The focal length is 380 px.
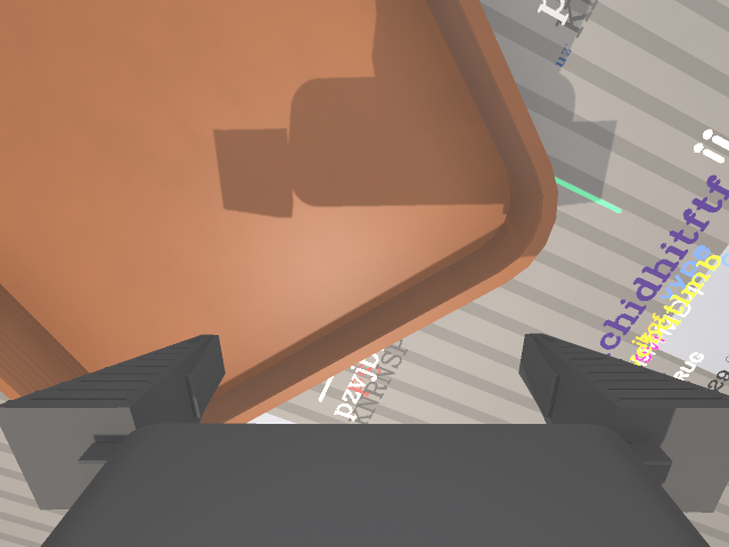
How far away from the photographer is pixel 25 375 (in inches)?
8.88

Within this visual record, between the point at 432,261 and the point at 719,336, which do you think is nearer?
the point at 432,261

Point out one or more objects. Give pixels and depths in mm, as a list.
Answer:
- tray [254,184]: 219 mm

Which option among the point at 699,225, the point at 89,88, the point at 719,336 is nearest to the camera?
the point at 89,88

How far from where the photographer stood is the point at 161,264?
236 millimetres

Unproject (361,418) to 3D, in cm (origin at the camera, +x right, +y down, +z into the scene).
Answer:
(-0.2, 10.7, 27.8)

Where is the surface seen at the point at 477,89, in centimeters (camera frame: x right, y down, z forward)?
(5.7, -9.3, 19.0)

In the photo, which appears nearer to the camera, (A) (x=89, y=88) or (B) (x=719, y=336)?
(A) (x=89, y=88)

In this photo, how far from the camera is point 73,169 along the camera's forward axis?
0.711 ft

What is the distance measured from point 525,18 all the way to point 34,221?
302 millimetres

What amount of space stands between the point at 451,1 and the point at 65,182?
9.01 inches

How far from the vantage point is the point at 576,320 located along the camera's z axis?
0.251 m

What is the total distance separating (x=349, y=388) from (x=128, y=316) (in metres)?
0.156

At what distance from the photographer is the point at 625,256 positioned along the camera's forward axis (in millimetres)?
237

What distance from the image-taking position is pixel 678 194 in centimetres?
22.4

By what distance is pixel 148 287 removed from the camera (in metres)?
0.241

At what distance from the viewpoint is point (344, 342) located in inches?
8.88

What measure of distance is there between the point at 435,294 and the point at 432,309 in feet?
0.049
